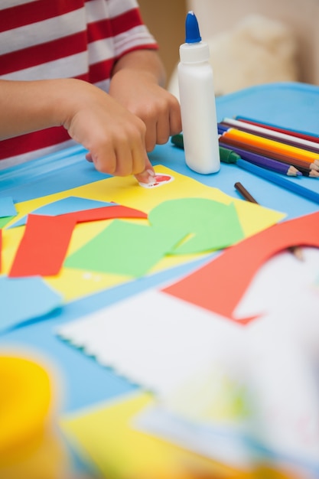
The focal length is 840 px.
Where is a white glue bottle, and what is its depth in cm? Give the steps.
Location: (197, 102)
Edge pixels: (190, 11), (203, 174)
Size in the image = sqrt((203 - 190)^2 + (174 - 11)^2) = 164 px
Physical size: about 13.3 cm
Distance = focal length * physical size / size in the image = 840 * 13.3 / 164 = 68.1 cm
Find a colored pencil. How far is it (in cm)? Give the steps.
Location: (265, 161)
Edge pixels: (219, 145), (318, 175)
Size in the image = sqrt((318 - 219)^2 + (175 - 145)^2) = 103 px
Physical size: about 8.6 cm
Distance = focal length * physical size / size in the image = 840 * 8.6 / 103 = 70.1 cm
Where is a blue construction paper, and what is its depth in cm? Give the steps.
Location: (66, 207)
Edge pixels: (11, 226), (115, 203)
Size in the image = sqrt((115 - 11)^2 + (226 - 203)^2) = 107 px
Physical size: about 8.6 cm
Distance = focal length * physical size / size in the image = 840 * 8.6 / 107 = 67.5 cm
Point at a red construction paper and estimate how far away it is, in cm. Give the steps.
Location: (105, 213)
Edge pixels: (61, 215), (145, 213)
Size in the image = sqrt((145 - 61)^2 + (215 - 213)^2) = 84 px
Physical size: about 6.6 cm
Distance = focal length * physical size / size in the image = 840 * 6.6 / 84 = 66.0 cm
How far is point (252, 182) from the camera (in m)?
0.697
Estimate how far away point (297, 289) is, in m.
0.543
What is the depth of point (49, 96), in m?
0.734
